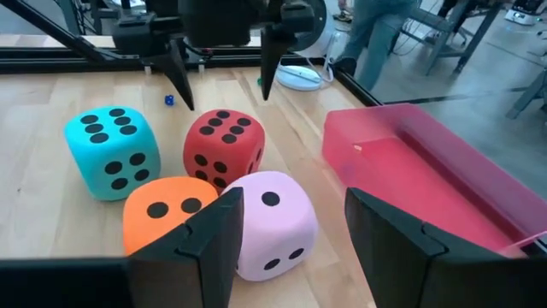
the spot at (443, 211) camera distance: 15.1 inches
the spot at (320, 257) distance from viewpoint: 12.0 inches
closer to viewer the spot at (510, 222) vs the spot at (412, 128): the spot at (510, 222)
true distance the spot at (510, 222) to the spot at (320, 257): 10.7 inches
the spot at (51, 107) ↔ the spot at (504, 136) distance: 113.2 inches
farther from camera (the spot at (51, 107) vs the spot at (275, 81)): the spot at (275, 81)
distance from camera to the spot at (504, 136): 88.1 inches
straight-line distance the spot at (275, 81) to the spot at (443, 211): 15.8 inches
